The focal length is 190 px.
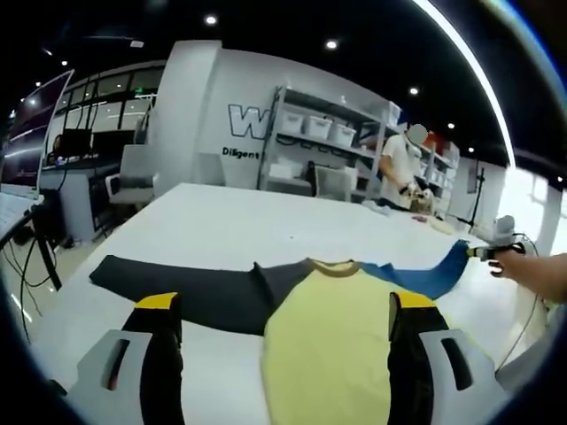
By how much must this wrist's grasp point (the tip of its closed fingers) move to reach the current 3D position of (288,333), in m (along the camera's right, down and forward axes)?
(0.003, 0.104, 0.082)

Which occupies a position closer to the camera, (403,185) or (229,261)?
(229,261)

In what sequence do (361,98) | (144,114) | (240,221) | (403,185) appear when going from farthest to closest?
(361,98) > (144,114) > (403,185) > (240,221)

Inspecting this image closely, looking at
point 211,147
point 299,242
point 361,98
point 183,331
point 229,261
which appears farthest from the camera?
point 361,98

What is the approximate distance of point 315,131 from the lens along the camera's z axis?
202.0 cm

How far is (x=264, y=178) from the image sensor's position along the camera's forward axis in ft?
6.765

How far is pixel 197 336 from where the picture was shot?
0.567ft

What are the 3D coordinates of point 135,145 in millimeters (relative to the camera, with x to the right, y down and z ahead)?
(-1646, -725, 1441)

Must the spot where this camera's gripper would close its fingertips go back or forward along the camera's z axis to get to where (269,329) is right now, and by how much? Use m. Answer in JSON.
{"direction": "forward", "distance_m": 0.082}

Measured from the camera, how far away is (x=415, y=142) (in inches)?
52.78

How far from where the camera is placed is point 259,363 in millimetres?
159

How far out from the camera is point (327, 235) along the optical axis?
1.912 feet

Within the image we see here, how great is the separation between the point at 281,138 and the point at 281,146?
0.116 meters

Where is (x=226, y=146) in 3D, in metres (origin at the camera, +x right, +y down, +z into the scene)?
(-0.837, -0.894, 2.345)

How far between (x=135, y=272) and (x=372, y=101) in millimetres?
3680

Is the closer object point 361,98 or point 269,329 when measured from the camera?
point 269,329

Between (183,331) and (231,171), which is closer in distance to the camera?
(183,331)

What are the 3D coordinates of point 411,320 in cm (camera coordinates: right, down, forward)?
(5.9, 5.2, 6.5)

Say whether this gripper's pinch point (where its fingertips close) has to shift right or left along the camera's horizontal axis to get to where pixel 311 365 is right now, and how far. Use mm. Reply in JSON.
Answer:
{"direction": "right", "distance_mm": 29}

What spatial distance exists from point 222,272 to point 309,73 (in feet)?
9.907

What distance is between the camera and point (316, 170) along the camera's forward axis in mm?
1749

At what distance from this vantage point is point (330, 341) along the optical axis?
20.1 cm

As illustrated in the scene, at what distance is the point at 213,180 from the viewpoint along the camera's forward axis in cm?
180.7

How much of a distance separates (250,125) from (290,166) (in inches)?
32.25

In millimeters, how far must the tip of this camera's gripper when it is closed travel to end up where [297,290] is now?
188

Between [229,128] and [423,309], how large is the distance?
2652 millimetres

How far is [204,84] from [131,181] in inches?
56.18
